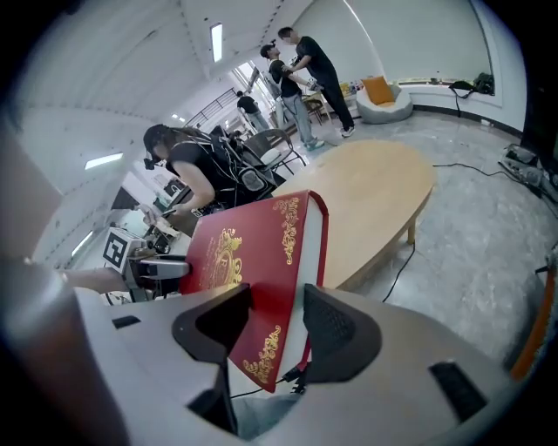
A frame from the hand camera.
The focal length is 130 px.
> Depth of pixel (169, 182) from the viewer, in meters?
3.80
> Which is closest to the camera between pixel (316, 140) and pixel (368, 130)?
pixel (368, 130)
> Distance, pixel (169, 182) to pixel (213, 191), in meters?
4.99
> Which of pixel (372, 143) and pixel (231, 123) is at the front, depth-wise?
pixel (372, 143)
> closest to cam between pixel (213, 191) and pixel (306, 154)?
pixel (213, 191)
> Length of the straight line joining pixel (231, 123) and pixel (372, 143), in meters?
4.73
